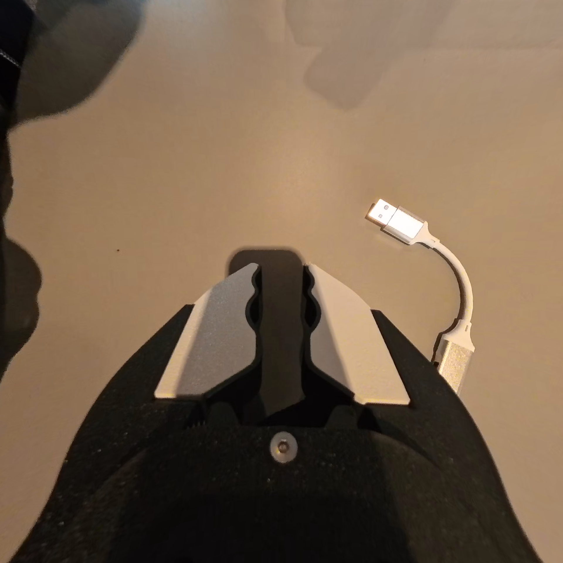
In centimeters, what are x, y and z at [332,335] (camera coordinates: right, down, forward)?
(1.8, 1.9, 8.3)

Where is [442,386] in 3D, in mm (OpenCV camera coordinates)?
(46, 30, 68)

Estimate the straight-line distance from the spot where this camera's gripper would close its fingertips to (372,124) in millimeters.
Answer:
124

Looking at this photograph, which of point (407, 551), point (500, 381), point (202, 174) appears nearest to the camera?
point (407, 551)

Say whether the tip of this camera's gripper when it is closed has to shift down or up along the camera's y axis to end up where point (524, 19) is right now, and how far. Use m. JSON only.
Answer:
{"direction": "up", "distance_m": 0.193}

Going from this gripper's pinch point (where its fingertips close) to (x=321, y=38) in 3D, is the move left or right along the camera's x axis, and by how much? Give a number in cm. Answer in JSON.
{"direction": "right", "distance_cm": 3.1}

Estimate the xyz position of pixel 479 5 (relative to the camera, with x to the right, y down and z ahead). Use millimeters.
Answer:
(155, -216, 185)

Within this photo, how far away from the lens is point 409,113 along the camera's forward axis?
169 millimetres

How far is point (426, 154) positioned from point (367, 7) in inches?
5.43

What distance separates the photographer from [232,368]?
0.070 m

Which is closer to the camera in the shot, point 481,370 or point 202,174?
point 481,370

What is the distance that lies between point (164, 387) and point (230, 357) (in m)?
0.019

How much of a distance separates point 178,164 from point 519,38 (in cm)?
27.1

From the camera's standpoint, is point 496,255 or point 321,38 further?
point 321,38

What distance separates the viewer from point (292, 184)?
0.162 meters

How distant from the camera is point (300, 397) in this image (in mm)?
135

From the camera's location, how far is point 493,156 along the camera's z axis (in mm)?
160

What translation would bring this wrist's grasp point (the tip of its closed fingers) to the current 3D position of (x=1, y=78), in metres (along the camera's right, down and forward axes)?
(-0.217, -0.149, 0.038)

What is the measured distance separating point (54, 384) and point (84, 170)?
0.144 metres

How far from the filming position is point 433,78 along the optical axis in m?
0.174

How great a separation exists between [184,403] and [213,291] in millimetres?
50

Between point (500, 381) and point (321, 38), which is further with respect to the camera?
point (321, 38)

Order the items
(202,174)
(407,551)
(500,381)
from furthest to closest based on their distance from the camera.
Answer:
(202,174) > (500,381) > (407,551)

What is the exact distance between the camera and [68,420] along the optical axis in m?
0.137

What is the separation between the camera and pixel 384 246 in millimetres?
151

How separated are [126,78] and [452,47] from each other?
0.251 metres

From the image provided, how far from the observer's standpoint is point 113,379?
6.6 cm
